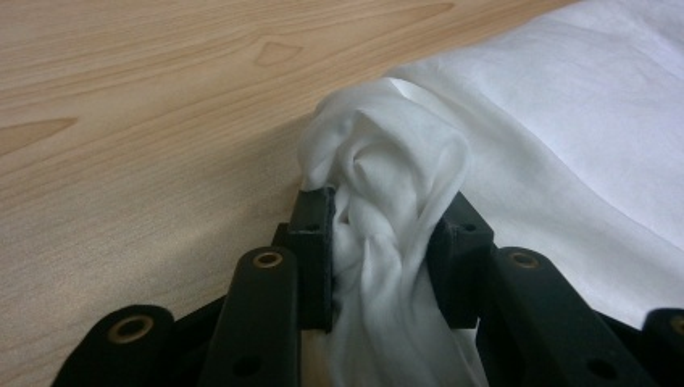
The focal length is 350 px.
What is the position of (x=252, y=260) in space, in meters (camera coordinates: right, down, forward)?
(-0.019, 0.014, 0.072)

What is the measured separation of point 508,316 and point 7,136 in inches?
5.58

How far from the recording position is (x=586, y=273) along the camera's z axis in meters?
0.112

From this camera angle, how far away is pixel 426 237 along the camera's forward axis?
0.279ft

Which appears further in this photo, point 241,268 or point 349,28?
point 349,28

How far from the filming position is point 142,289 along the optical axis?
95 millimetres

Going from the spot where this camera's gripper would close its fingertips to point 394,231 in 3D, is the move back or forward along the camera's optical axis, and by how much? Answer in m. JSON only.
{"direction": "back", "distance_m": 0.024}

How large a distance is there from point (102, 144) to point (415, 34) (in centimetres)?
13.6

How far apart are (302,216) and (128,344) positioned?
0.139 feet

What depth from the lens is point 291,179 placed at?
11.3 centimetres

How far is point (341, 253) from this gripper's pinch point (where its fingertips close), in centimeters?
2.8

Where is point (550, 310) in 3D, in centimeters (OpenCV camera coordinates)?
(3.4, 1.9, 5.7)

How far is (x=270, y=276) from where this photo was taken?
68 mm

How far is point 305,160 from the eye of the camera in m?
0.099

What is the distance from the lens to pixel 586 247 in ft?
0.393

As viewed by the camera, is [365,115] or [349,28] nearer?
[365,115]

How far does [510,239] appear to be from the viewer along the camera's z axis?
0.378 ft

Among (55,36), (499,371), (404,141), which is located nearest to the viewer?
(499,371)

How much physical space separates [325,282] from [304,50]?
4.07 inches

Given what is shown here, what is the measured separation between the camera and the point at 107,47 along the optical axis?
0.406ft

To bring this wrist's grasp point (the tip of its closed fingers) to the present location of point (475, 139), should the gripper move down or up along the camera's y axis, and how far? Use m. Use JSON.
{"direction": "up", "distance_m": 0.029}

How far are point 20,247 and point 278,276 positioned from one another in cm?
7.8

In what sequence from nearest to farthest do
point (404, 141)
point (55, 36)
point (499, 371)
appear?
1. point (499, 371)
2. point (404, 141)
3. point (55, 36)

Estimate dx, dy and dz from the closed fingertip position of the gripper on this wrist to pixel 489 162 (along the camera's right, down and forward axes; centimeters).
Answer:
(4.7, -2.0, 2.1)

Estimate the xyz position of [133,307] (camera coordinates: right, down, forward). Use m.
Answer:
(-0.038, 0.020, 0.062)

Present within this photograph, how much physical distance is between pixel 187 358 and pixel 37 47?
0.123m

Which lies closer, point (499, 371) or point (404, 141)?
point (499, 371)
